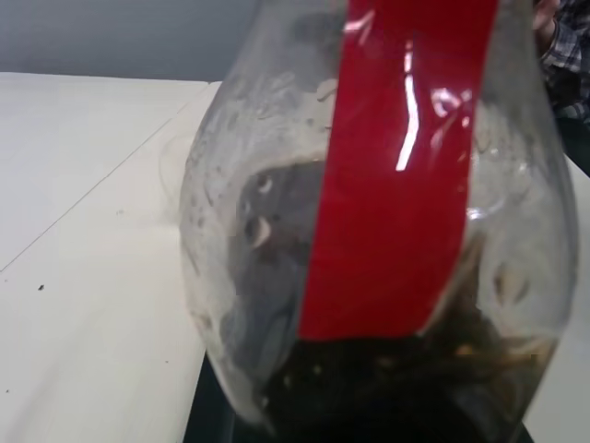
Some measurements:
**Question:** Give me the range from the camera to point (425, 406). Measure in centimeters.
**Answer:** Roughly 7.8 cm.

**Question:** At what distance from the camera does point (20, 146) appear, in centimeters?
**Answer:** Roughly 39.2 cm.

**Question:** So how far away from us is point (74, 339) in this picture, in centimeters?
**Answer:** Roughly 19.1 cm.

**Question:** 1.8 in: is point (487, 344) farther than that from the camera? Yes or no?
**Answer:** Yes.

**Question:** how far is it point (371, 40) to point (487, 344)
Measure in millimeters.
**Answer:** Roughly 86 mm.

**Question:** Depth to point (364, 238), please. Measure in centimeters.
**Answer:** Roughly 9.5 cm.

